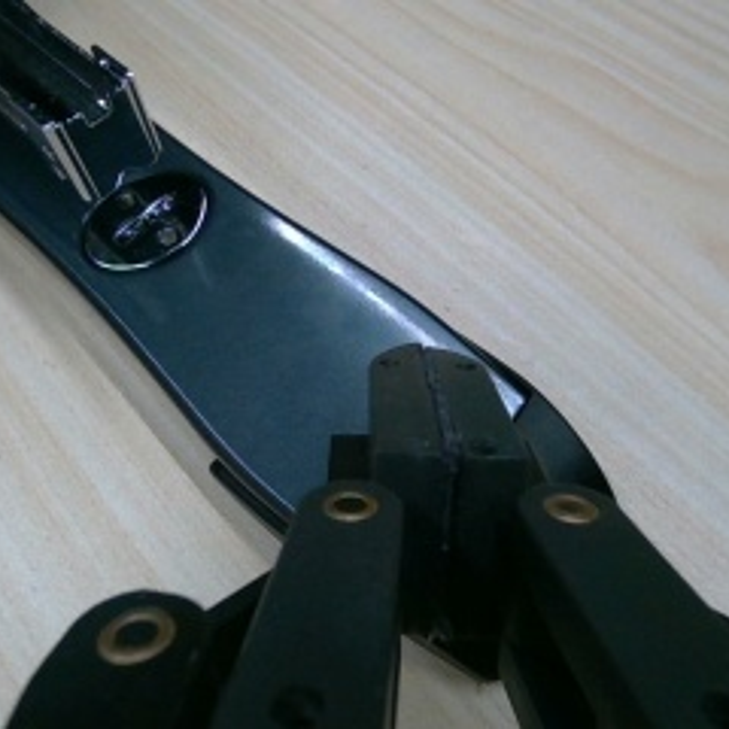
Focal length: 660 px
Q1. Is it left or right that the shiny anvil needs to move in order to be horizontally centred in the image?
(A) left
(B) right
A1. (B)

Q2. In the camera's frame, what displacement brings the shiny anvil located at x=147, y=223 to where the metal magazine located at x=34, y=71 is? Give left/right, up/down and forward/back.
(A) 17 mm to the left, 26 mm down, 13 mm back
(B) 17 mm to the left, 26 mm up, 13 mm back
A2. (B)

